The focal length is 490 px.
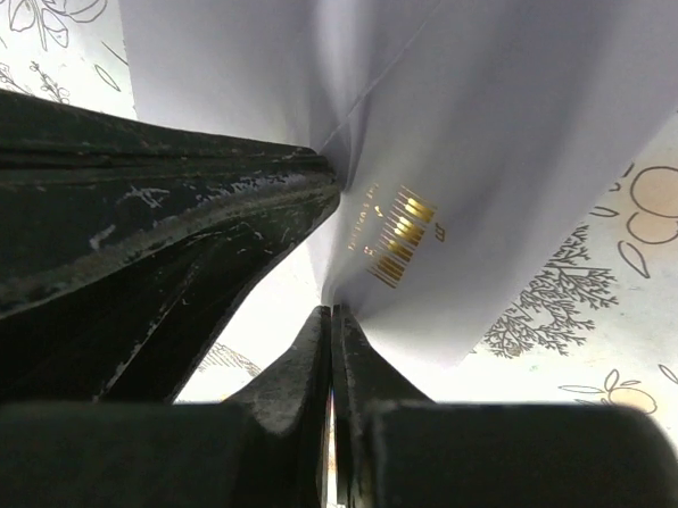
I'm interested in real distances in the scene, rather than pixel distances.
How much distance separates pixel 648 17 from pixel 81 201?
7.9cm

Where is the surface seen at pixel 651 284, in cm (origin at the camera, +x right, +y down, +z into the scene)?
(6.1, 0.6, 9.5)

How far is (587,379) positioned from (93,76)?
154 mm

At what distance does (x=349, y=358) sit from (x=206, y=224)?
0.134 feet

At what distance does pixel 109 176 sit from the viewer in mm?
65

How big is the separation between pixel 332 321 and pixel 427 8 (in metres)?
0.076

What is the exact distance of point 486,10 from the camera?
0.077 metres

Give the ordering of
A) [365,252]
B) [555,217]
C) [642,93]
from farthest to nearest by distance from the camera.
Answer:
[365,252] > [555,217] > [642,93]

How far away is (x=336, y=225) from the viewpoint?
0.126 metres

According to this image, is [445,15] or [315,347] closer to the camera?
[445,15]

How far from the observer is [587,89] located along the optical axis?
3.03 inches

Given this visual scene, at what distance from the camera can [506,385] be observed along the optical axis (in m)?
0.138

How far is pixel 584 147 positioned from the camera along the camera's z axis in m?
0.083

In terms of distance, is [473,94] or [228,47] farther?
[228,47]

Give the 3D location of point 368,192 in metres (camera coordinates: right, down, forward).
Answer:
(0.007, -0.014, 0.111)

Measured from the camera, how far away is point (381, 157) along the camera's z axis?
10.3 cm

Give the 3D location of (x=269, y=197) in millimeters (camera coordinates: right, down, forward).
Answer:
(-12, -10, 85)

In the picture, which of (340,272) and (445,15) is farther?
(340,272)

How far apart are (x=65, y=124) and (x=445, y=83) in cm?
6.1

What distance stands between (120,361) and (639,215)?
0.302 feet

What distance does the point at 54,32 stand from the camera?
0.436 feet

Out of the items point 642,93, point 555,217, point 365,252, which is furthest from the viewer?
point 365,252

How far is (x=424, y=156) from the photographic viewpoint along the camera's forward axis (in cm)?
9.9
